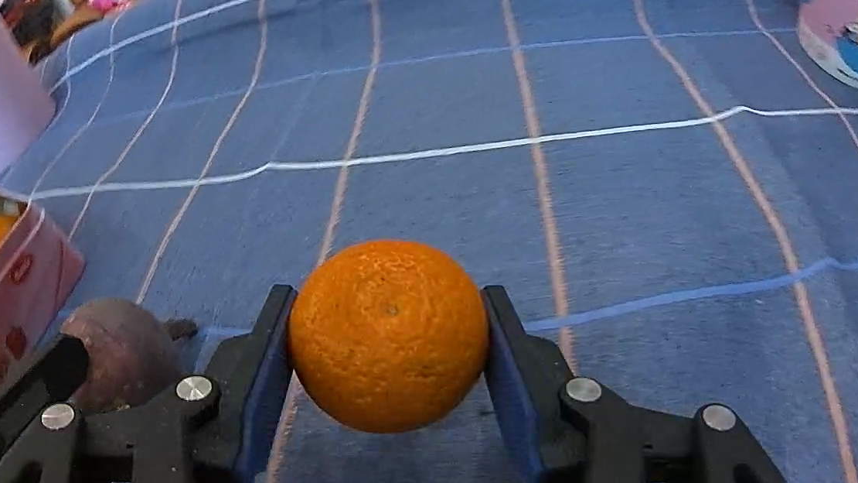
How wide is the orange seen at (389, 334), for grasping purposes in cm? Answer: 4.3 cm
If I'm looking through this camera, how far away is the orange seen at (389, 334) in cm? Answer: 9.0 cm
